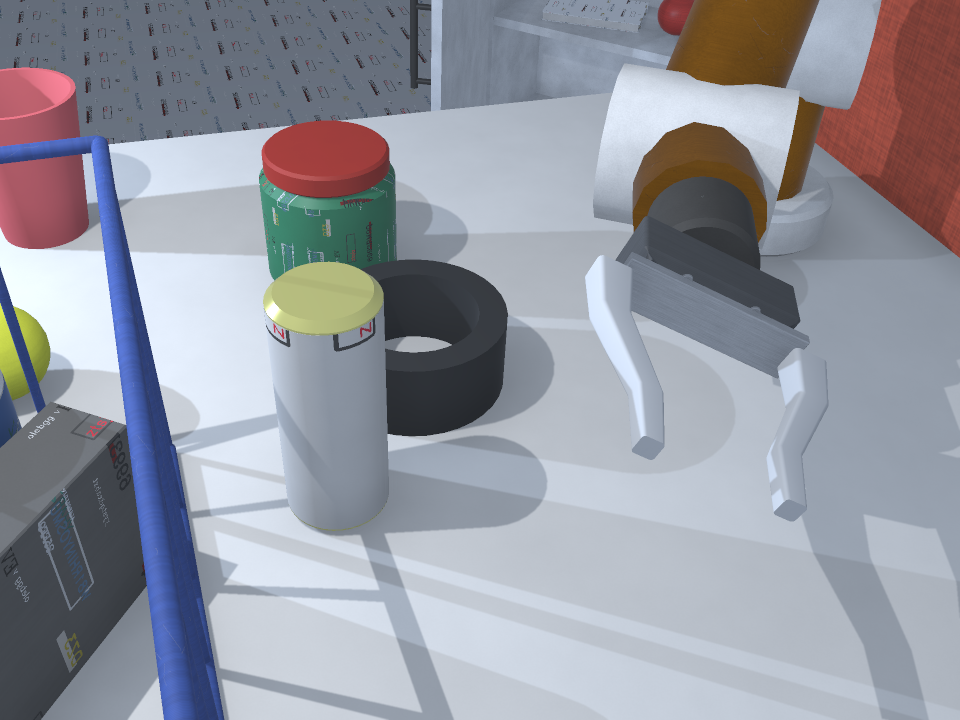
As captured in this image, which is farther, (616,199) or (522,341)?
(522,341)

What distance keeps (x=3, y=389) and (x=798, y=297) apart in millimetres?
502

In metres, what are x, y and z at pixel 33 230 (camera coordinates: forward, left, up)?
(0.670, 0.309, 0.090)

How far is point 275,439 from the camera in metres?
0.544

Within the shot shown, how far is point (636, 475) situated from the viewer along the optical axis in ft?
1.751

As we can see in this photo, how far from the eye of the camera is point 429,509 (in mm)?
508

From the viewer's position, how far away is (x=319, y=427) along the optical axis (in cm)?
44.4

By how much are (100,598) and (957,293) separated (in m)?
0.588

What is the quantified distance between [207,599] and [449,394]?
16.6cm

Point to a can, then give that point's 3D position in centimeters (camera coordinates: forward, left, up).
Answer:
[330, 392], at (43.1, 6.7, -1.4)

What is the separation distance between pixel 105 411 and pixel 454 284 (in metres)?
0.216

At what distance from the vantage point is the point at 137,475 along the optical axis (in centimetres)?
26.2

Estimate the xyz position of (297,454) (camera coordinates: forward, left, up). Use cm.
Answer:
(46.1, 8.7, -4.5)

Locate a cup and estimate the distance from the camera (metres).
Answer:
(41, 185), 0.649 metres

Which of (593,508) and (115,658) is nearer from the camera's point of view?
(115,658)

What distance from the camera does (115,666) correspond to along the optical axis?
430mm

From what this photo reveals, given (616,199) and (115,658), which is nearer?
(115,658)

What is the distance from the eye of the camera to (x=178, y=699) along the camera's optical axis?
0.211 meters

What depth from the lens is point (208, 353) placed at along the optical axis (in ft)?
1.970
